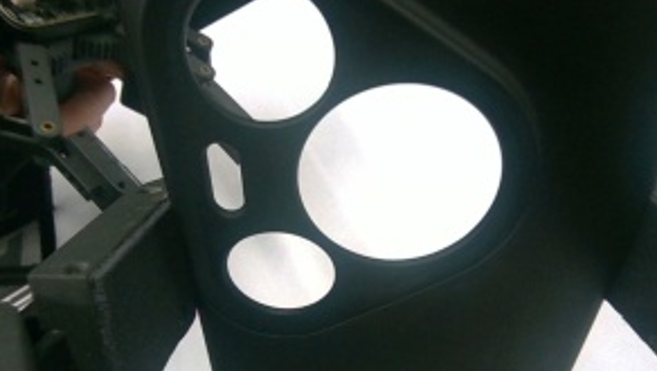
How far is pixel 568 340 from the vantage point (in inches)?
3.59

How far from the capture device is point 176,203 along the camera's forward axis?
8.2cm

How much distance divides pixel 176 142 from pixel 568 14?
0.060 m

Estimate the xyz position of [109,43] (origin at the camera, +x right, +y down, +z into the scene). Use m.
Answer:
(-0.102, -0.066, 0.238)

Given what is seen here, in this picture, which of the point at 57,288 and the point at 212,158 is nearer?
the point at 57,288

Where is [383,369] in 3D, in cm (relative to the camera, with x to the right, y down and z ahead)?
(1.1, 3.6, 9.4)

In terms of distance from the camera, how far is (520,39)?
66mm

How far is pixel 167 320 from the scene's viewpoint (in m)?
0.083

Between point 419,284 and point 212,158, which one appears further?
point 212,158

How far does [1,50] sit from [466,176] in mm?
231

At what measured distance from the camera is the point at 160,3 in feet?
0.226

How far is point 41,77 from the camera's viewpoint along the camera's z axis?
21.1 centimetres

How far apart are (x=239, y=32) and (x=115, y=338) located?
446 mm

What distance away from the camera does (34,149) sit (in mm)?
198

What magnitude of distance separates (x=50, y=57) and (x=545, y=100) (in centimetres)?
21.8

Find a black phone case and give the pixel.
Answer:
(451, 311)

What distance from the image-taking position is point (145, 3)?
69 mm

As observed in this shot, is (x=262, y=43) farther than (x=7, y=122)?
Yes
